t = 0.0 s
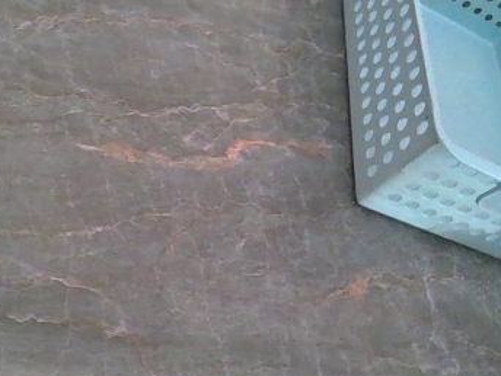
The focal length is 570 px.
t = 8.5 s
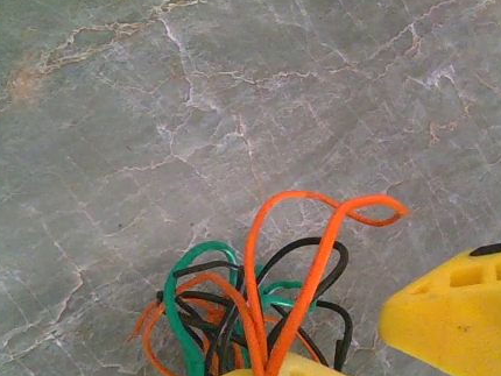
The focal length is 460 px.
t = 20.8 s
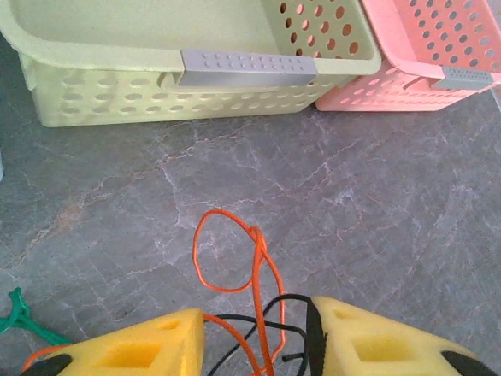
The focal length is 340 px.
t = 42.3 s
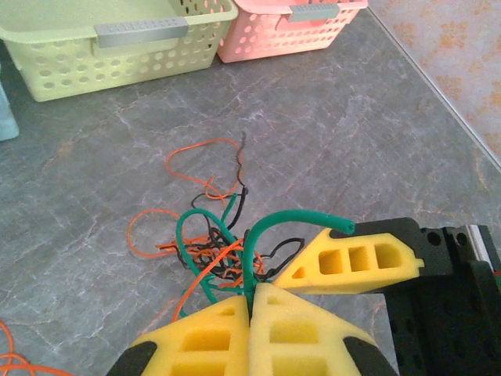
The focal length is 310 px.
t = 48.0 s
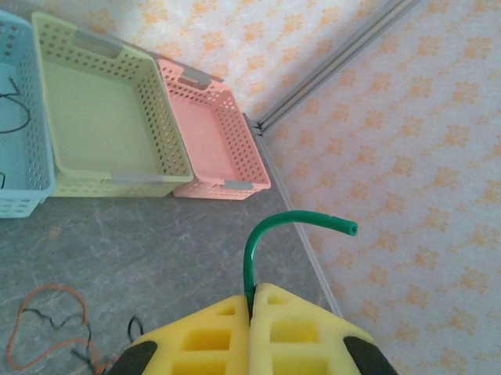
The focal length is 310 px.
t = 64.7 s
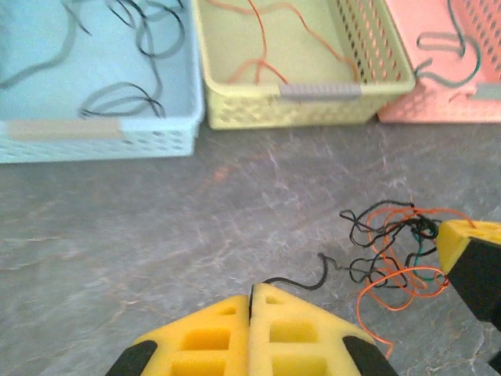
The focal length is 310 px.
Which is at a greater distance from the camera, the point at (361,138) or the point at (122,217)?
The point at (361,138) sits farther back.
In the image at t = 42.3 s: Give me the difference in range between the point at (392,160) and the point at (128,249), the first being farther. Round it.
About 16 cm further away.
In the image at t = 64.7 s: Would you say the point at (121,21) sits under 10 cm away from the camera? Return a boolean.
False
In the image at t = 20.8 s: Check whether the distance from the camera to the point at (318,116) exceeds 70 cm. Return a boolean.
False
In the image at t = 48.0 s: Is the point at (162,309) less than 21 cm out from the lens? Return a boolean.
False
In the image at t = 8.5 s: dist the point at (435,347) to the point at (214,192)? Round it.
10 cm
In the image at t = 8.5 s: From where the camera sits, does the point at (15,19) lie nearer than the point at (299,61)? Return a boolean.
True
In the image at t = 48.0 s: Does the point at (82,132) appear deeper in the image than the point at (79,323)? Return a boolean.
True
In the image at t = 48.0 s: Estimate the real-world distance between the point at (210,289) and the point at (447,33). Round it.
Somewhere around 74 cm.
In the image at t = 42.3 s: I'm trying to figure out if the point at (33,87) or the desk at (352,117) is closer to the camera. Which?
Pretty sure it's the point at (33,87).
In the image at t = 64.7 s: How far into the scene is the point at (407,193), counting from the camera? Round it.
It's about 35 cm away.
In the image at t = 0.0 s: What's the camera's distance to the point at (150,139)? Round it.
Around 33 cm.
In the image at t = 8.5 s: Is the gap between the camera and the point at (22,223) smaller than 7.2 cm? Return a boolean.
False
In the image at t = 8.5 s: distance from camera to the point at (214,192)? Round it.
The camera is 19 cm from the point at (214,192).
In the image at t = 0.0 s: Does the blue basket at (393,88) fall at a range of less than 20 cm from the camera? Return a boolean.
False
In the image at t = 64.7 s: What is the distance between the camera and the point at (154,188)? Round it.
Around 31 cm.
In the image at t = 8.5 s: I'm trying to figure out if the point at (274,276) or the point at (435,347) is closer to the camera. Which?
That would be the point at (435,347).
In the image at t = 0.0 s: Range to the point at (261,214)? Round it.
34 cm or so.
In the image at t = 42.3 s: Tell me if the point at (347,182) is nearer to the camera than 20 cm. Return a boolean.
False
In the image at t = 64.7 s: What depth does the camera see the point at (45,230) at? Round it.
Around 28 cm.
